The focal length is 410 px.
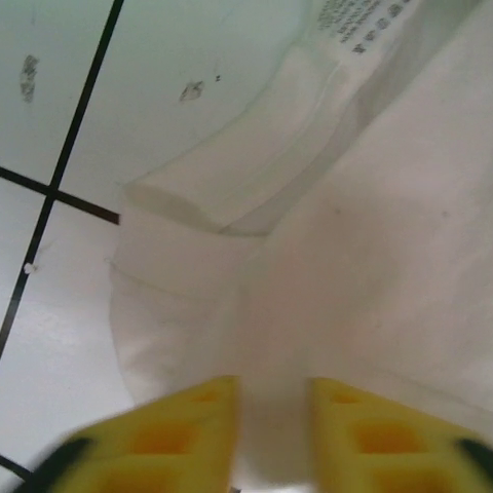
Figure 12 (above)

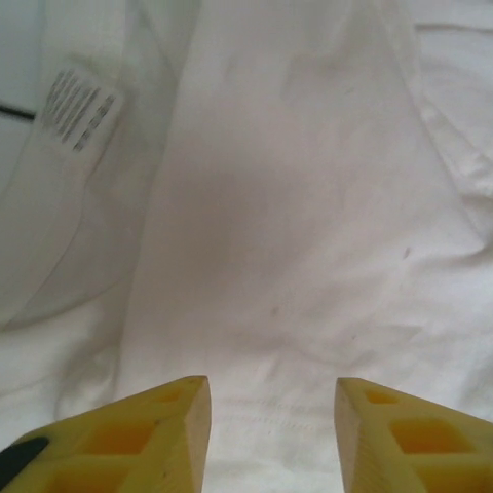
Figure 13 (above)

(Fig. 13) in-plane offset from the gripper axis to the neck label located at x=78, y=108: left: 72 mm, up: 52 mm
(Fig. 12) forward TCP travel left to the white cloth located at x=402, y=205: 45 mm
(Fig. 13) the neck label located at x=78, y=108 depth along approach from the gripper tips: 88 mm
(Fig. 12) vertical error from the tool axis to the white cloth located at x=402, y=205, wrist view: up: 30 mm
